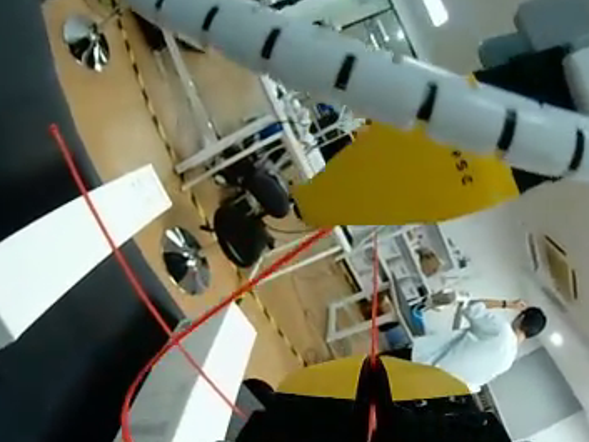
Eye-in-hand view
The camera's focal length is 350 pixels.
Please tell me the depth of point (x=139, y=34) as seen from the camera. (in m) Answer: 2.07
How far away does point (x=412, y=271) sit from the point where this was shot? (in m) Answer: 4.72
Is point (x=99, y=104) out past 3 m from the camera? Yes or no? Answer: No
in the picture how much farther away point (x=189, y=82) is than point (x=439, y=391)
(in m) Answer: 2.18
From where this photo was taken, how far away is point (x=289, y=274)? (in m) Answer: 3.05
